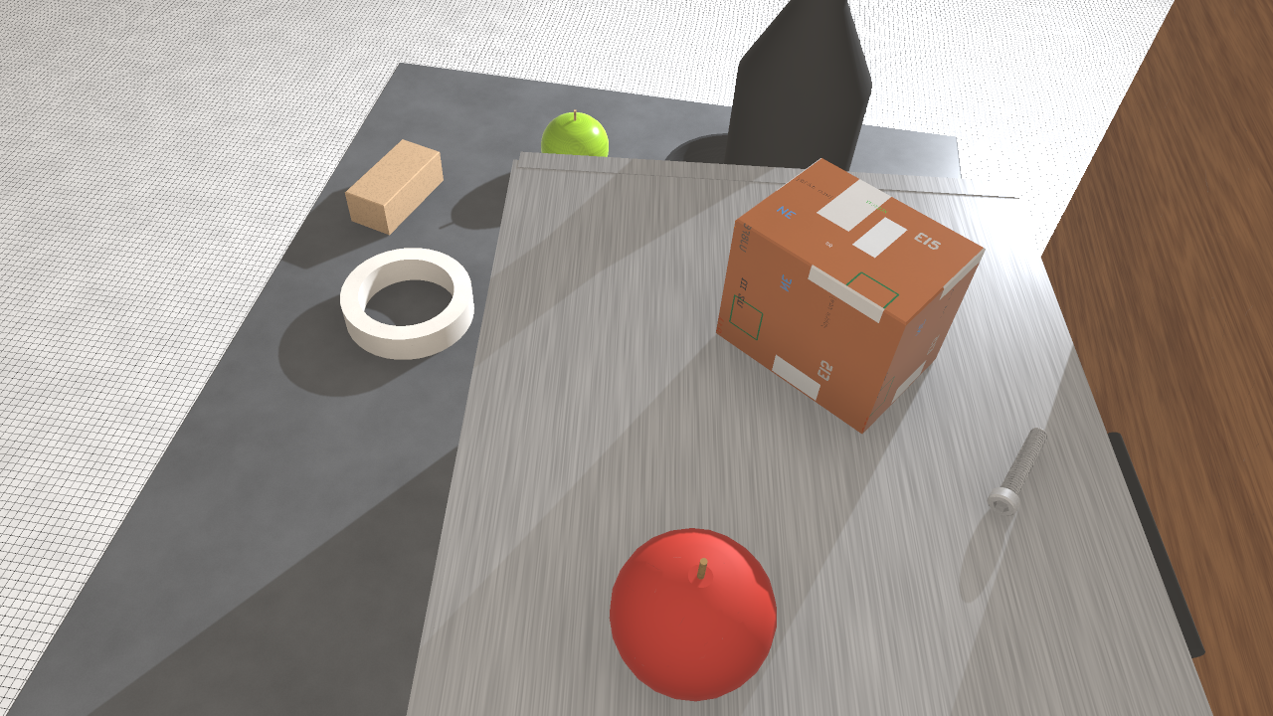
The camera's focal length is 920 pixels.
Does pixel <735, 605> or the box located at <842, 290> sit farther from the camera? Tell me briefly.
That would be the box located at <842, 290>.
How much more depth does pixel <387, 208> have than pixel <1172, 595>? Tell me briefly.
36.5 cm farther.
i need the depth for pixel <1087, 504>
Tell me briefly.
I'd estimate 40.2 cm.
